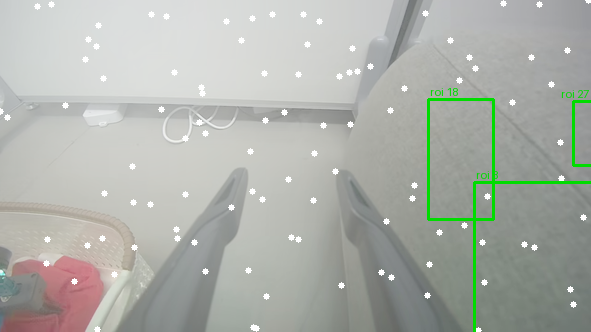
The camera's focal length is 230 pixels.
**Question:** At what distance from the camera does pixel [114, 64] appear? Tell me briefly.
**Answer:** 51.0 cm or so.

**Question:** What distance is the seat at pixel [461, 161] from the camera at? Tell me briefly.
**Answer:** Its depth is about 11.4 cm.

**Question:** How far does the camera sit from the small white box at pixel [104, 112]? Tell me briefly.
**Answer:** Its depth is about 60.4 cm.

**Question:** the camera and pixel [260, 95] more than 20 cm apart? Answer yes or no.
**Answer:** yes

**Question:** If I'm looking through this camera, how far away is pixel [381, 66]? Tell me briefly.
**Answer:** The depth is 50.3 cm.

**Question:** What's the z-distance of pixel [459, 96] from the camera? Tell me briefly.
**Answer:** 13.5 cm from the camera.

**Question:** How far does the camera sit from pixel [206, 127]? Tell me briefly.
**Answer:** Close to 61.8 cm.

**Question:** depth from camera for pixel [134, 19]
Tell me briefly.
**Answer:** 44.2 cm or so.

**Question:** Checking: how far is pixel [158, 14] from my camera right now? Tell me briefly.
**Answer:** The depth is 43.5 cm.

